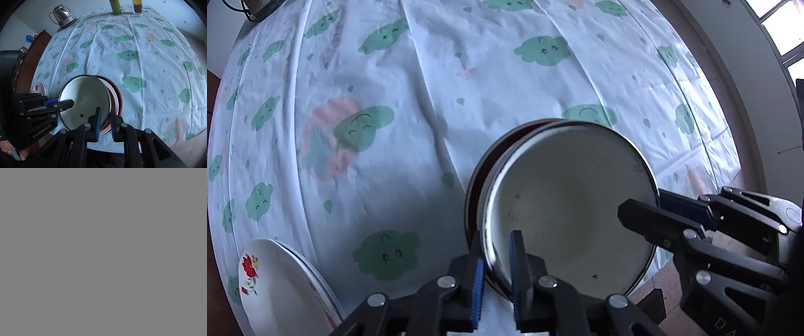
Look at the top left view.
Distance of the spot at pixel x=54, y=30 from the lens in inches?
about 59.1 inches
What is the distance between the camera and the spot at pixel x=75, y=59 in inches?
about 11.2 inches
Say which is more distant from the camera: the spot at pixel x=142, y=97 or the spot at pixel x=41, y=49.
the spot at pixel x=41, y=49
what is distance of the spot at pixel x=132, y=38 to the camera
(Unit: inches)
about 9.5 inches
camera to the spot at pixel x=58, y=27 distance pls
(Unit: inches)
about 56.7 inches
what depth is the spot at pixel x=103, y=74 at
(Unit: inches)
about 9.0 inches
